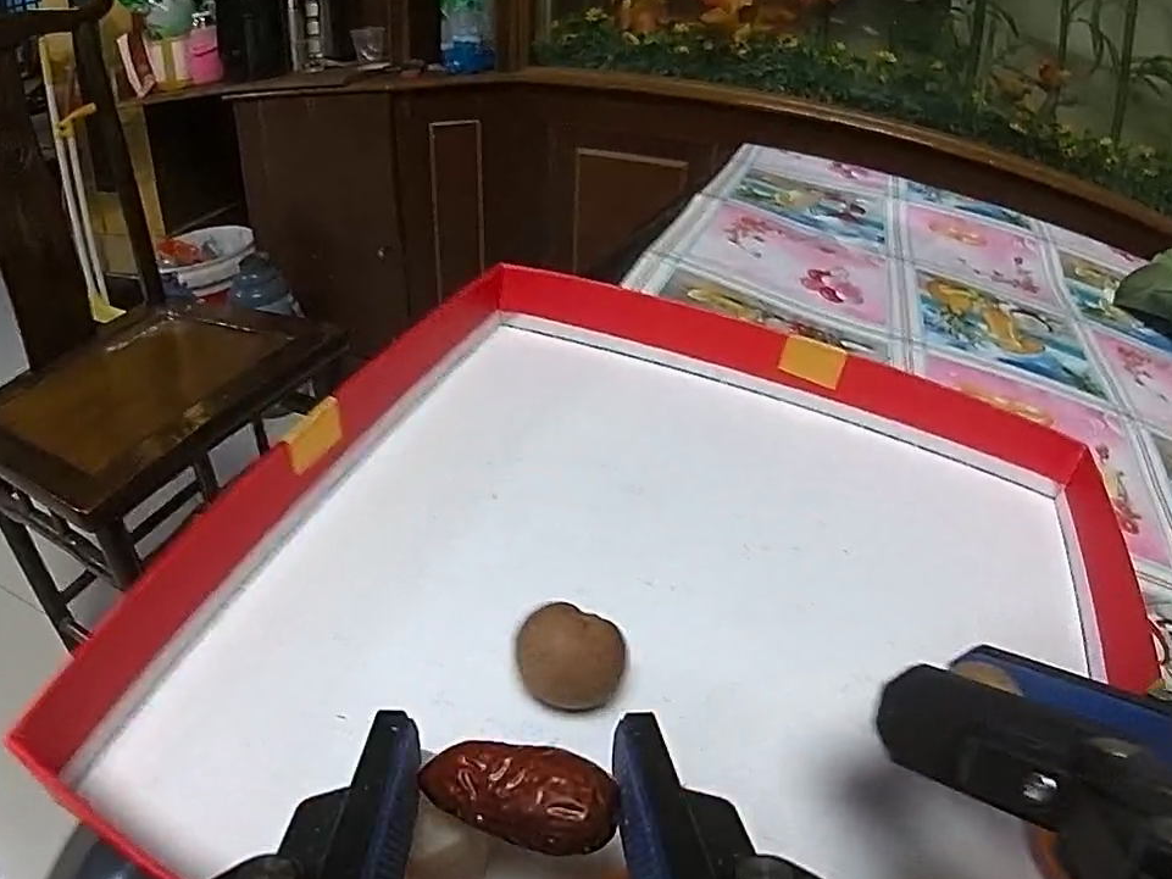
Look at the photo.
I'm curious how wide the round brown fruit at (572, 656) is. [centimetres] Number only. 2.6
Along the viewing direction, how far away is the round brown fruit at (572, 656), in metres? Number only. 0.162
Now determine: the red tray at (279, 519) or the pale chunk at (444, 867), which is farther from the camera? red tray
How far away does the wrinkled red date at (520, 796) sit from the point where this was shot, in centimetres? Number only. 11.0
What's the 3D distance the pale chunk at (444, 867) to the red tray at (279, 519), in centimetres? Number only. 11.7
